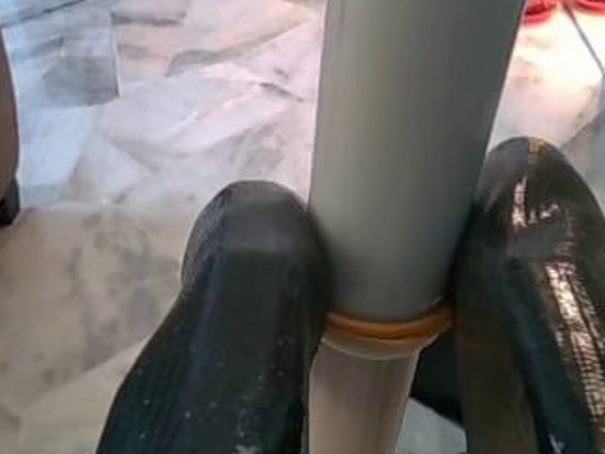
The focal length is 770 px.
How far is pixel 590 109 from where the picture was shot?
1479 millimetres

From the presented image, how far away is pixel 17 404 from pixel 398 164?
3.580ft

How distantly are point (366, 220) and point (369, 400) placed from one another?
0.04 metres

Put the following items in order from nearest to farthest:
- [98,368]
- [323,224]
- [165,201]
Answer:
[323,224], [98,368], [165,201]

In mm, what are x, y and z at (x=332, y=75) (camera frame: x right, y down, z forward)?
(3, -17, 86)

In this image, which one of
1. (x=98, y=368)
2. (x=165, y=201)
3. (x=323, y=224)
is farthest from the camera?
(x=165, y=201)

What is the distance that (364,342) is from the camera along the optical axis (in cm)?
10.1

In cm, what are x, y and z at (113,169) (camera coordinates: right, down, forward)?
(-36.5, -11.2, 147.4)

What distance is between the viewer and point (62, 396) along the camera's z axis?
1072 mm

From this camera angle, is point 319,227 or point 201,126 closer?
point 319,227

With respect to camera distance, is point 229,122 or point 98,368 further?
point 229,122

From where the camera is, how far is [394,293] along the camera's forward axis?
0.10 meters

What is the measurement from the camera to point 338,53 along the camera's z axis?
0.271 feet

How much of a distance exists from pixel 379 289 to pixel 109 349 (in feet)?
3.57

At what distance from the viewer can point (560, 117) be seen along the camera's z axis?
146.7 cm

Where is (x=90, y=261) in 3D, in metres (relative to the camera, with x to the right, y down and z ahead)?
(-0.352, 0.056, 1.280)

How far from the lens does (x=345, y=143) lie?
0.09m

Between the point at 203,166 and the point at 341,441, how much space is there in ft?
4.45

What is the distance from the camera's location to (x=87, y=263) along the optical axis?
1.28m

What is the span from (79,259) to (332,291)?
1.24 meters

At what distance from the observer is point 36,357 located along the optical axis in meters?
1.13

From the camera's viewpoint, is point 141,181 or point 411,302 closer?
point 411,302
